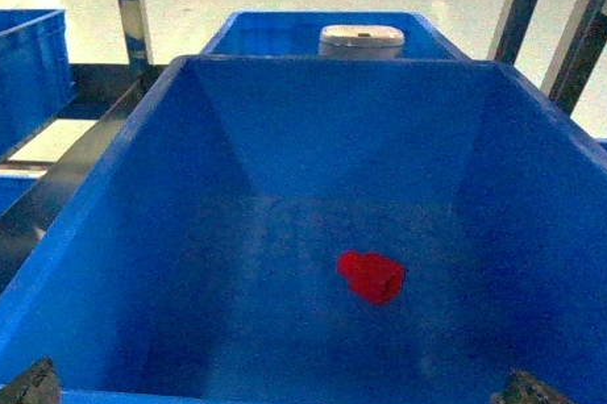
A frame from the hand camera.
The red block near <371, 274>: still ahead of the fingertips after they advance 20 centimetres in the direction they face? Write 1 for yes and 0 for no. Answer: 1
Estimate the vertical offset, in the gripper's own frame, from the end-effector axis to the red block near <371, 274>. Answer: The gripper's vertical error to the red block near <371, 274>, expressed in its own frame, is 0.186 metres down.
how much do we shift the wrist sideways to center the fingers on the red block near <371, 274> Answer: The arm's lateral step to align the jaws with the red block near <371, 274> is 0.117 metres to the right.
